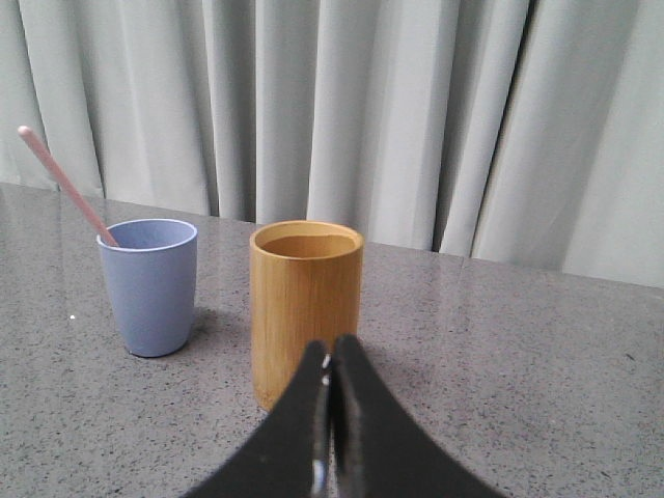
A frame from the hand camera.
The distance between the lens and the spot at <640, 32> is 58.1 cm.
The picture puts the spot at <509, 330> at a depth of 51.6 cm.
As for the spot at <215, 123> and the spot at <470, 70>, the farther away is the spot at <215, 123>.
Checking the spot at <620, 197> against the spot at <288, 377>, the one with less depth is the spot at <288, 377>.
